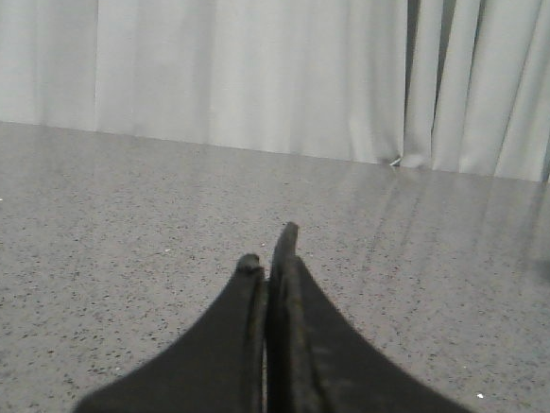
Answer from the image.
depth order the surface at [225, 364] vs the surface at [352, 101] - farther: The surface at [352, 101].
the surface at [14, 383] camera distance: 23.4 cm.
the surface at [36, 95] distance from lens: 72.3 cm.
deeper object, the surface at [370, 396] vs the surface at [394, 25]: The surface at [394, 25].
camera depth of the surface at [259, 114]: 76.9 cm.
